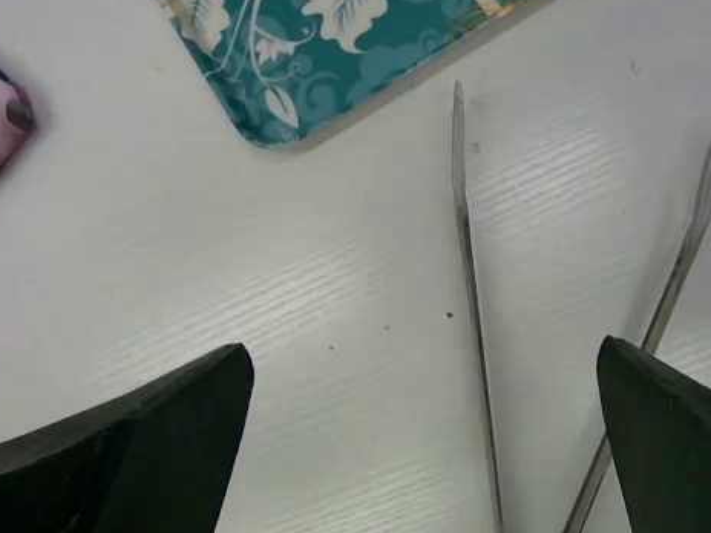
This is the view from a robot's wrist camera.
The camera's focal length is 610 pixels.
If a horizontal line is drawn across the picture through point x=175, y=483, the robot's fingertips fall above it.
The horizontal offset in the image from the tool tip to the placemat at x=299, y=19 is 69 mm left.
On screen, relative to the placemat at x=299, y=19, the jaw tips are lower.
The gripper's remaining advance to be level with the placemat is 227 mm.
